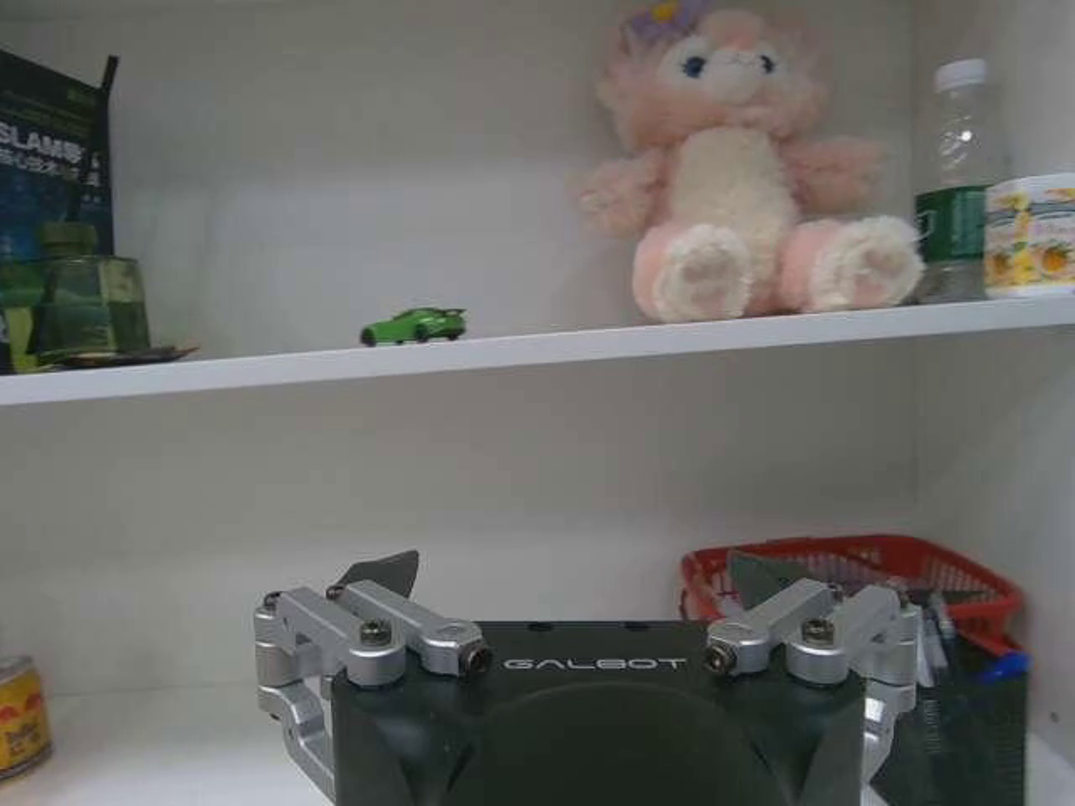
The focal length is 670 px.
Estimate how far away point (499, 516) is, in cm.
67.5
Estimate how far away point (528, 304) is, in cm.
64.7
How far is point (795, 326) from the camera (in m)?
0.41
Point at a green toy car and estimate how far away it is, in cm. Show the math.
Location: (414, 324)
Opposite edges: (362, 330), (466, 321)
Size in the image = √((466 - 362)² + (330 - 321)²) = 104 px
Actual size ≈ 7.7 cm
Depth = focal length · actual size / size in the image = 670 · 7.7 / 104 = 49.6 cm
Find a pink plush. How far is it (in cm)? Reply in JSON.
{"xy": [738, 160], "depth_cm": 50.3}
